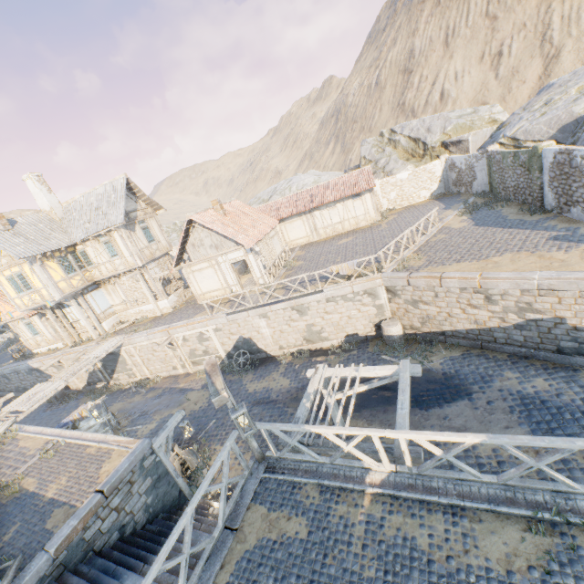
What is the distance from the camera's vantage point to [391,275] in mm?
14031

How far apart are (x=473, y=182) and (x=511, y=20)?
38530mm

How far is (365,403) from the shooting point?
11.9 metres

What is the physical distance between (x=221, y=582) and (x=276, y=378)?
1056 cm

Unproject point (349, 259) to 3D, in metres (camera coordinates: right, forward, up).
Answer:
(3.68, 18.86, 2.09)

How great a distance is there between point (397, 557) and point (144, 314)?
22.8 metres

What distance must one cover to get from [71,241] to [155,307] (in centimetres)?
721

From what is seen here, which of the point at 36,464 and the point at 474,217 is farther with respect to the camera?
the point at 474,217

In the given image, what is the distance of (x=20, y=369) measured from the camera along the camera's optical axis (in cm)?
2312

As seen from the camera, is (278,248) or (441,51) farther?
(441,51)

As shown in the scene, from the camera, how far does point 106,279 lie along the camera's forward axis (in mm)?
22000

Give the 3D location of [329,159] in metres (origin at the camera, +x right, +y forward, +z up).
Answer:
(8.66, 66.81, 30.38)

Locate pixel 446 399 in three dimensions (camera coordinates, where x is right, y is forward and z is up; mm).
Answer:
(5715, 10789, -3962)

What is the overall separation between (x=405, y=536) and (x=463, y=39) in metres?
65.0

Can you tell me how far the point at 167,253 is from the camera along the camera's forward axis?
23719mm

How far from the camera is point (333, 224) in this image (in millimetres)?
26344

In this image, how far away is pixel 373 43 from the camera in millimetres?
77188

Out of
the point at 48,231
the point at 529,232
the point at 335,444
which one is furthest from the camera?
the point at 48,231

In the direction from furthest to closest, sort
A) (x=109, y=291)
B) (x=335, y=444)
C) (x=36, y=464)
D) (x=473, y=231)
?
(x=109, y=291) → (x=473, y=231) → (x=36, y=464) → (x=335, y=444)

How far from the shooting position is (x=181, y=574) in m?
4.94

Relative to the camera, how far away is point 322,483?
5973 millimetres

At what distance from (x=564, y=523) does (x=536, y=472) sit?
15.0ft

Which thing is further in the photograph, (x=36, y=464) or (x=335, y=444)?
(x=36, y=464)
